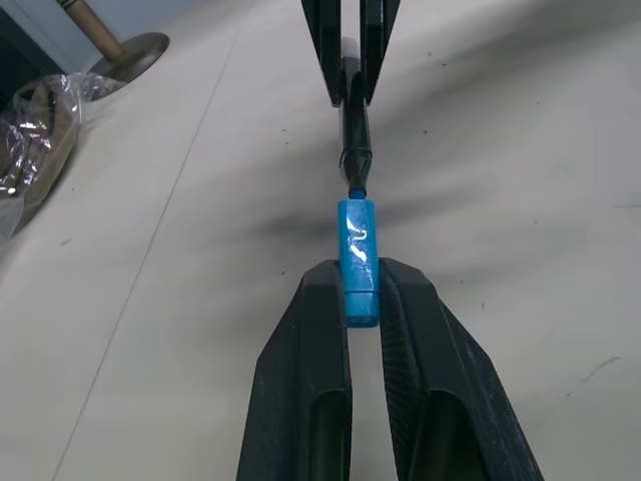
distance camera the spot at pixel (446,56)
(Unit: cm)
29.0

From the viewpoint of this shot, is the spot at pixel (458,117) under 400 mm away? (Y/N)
Y

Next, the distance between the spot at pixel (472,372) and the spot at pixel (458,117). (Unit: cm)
21.5

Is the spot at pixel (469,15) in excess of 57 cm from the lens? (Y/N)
N

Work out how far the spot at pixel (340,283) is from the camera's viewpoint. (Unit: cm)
8.6

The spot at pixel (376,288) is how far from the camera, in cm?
9.9

